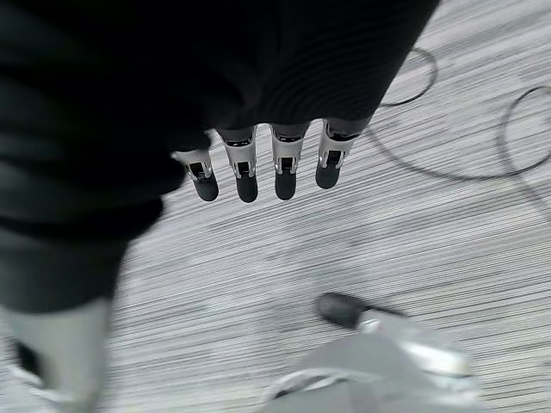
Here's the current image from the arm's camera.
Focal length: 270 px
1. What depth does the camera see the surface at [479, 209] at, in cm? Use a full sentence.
Along the camera's viewing axis, the surface at [479, 209] is 55.1cm out.
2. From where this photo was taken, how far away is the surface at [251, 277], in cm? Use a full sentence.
Looking through the camera, the surface at [251, 277] is about 65.4cm away.
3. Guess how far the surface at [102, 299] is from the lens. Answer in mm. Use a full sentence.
The z-distance from the camera to the surface at [102, 299] is 95mm.
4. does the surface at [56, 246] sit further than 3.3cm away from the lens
Yes
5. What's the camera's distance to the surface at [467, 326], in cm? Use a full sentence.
The surface at [467, 326] sits 52.3cm from the camera.
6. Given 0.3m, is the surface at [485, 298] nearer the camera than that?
No
